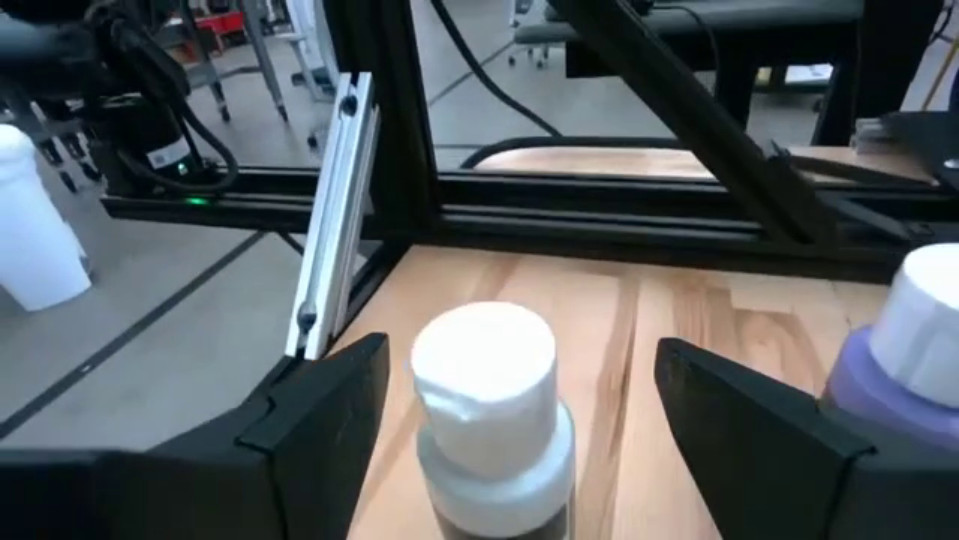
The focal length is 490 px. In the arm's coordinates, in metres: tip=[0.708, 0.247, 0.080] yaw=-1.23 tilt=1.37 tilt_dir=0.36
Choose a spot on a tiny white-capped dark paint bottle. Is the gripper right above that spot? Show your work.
Tiny white-capped dark paint bottle: at (487, 377)
Where the gripper would land: (527, 355)
Error right in the picture ≈ -0.008 m
Error up in the picture ≈ -0.022 m
Picture right, in the arm's axes = (cos(yaw), sin(yaw)) = (cos(-1.23), sin(-1.23)) = (0.334, -0.942)
Picture up, in the arm's axes = (-sin(yaw), cos(yaw)) = (0.942, 0.334)
Move = error right × picture right + error up × picture up = -0.008 × (0.334, -0.942) + (-0.022) × (0.942, 0.334) = (-0.023, 0.000) m
Goal = tip + move = (0.708, 0.247) + (-0.023, 0.000) = (0.685, 0.247) m
Distance to move = √((-0.023)² + 0.000²) = 0.023 m
Lined up (within 0.02 m)? 0.023 ≥ 0.02, so no
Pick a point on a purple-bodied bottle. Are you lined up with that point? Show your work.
Purple-bodied bottle: at (917, 353)
Where the gripper would land: (527, 355)
Error right in the picture ≈ 0.075 m
Error up in the picture ≈ -0.012 m
Picture right, in the arm's axes = (cos(yaw), sin(yaw)) = (cos(-1.23), sin(-1.23)) = (0.334, -0.942)
Picture up, in the arm's axes = (-sin(yaw), cos(yaw)) = (0.942, 0.334)
Move = error right × picture right + error up × picture up = 0.075 × (0.334, -0.942) + (-0.012) × (0.942, 0.334) = (0.014, -0.075) m
Goal = tip + move = (0.708, 0.247) + (0.014, -0.075) = (0.722, 0.172) m
Distance to move = √(0.014² + (-0.075)²) = 0.076 m
Lined up (within 0.02 m)? 0.076 ≥ 0.02, so no
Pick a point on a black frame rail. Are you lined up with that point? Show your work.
Black frame rail: at (451, 203)
Where the gripper would land: (527, 355)
Error right in the picture ≈ -0.038 m
Error up in the picture ≈ 0.233 m
Picture right, in the arm's axes = (cos(yaw), sin(yaw)) = (cos(-1.23), sin(-1.23)) = (0.334, -0.942)
Picture up, in the arm's axes = (-sin(yaw), cos(yaw)) = (0.942, 0.334)
Move = error right × picture right + error up × picture up = -0.038 × (0.334, -0.942) + 0.233 × (0.942, 0.334) = (0.207, 0.114) m
Goal = tip + move = (0.708, 0.247) + (0.207, 0.114) = (0.915, 0.361) m
Distance to move = √(0.207² + 0.114²) = 0.236 m
Lined up (within 0.02 m)? 0.236 ≥ 0.02, so no
